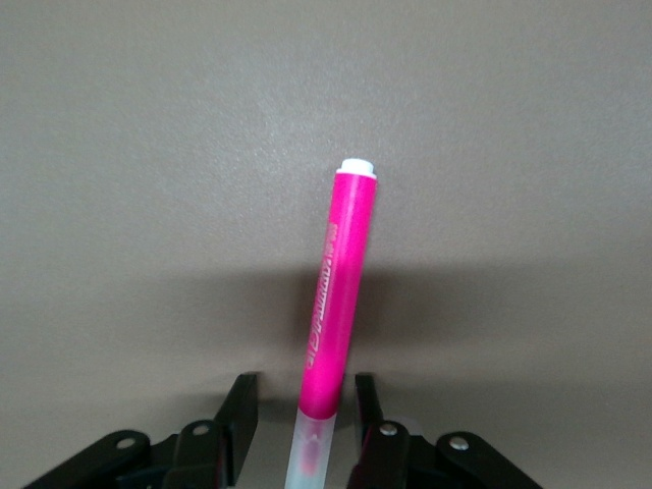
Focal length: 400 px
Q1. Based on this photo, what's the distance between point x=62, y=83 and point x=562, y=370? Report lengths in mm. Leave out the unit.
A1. 219

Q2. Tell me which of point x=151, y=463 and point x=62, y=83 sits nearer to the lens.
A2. point x=151, y=463

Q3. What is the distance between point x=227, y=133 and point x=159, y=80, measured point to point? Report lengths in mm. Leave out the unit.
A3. 32

